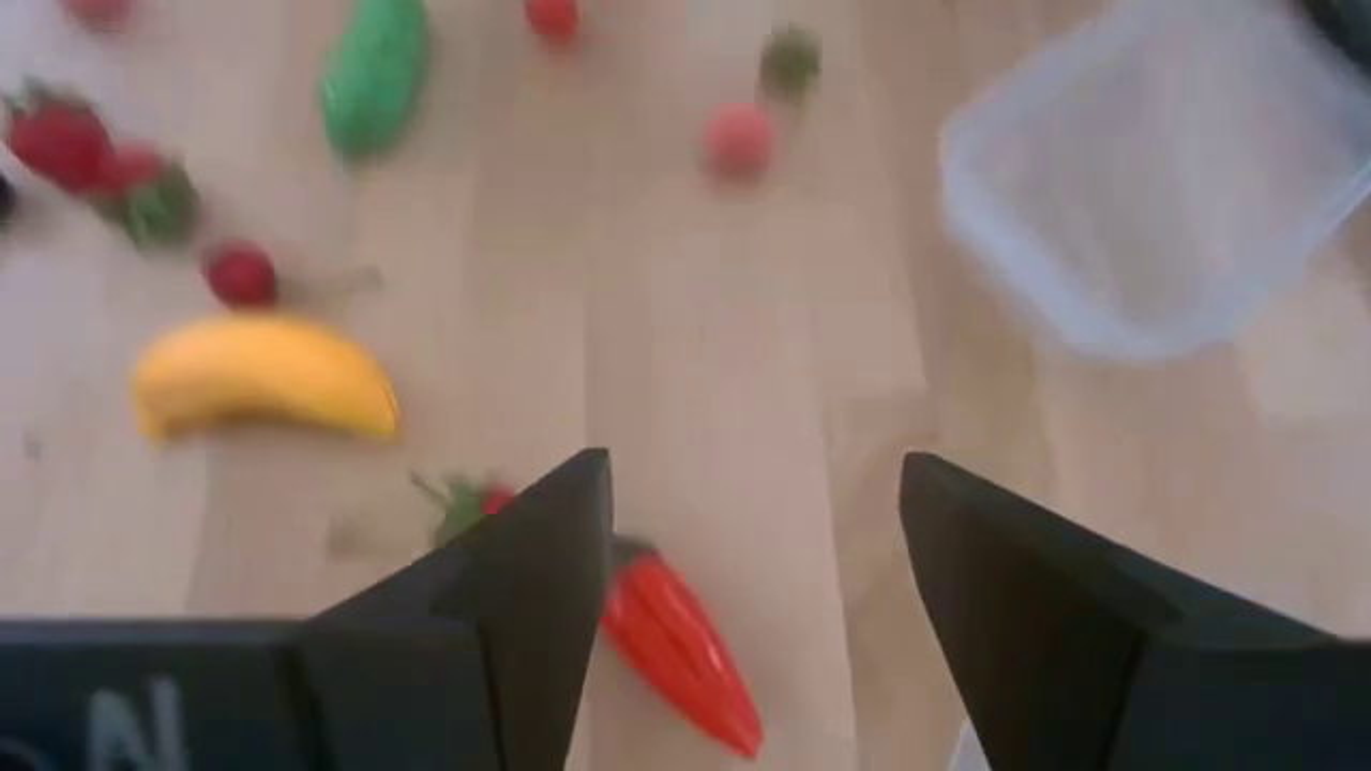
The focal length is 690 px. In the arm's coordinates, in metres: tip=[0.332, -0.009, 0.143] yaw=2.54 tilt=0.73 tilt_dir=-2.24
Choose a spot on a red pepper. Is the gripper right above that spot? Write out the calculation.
Red pepper: at (658, 624)
Where the gripper would land: (688, 582)
Offset right in the image ≈ -0.010 m
Offset up in the image ≈ -0.014 m
Image right, in the arm's axes = (cos(yaw), sin(yaw)) = (cos(2.54), sin(2.54)) = (-0.824, 0.566)
Image up, in the arm's axes = (-sin(yaw), cos(yaw)) = (-0.566, -0.824)
Move = offset right · image right + offset up · image up = -0.010 · (-0.824, 0.566) + (-0.014) · (-0.566, -0.824) = (0.016, 0.006) m
New position = tip + move = (0.332, -0.009) + (0.016, 0.006) = (0.348, -0.003) m
Distance to move = √(0.016² + 0.006²) = 0.017 m
Lined up (within 0.02 m)? 0.017 < 0.02, so yes
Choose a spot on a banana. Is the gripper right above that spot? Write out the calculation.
Banana: at (245, 365)
Where the gripper would land: (688, 582)
Offset right in the image ≈ -0.155 m
Offset up in the image ≈ 0.069 m
Image right, in the arm's axes = (cos(yaw), sin(yaw)) = (cos(2.54), sin(2.54)) = (-0.824, 0.566)
Image up, in the arm's axes = (-sin(yaw), cos(yaw)) = (-0.566, -0.824)
Move = offset right · image right + offset up · image up = -0.155 · (-0.824, 0.566) + 0.069 · (-0.566, -0.824) = (0.089, -0.145) m
New position = tip + move = (0.332, -0.009) + (0.089, -0.145) = (0.421, -0.154) m
Distance to move = √(0.089² + (-0.145)²) = 0.170 m
Lined up (within 0.02 m)? 0.170 ≥ 0.02, so no
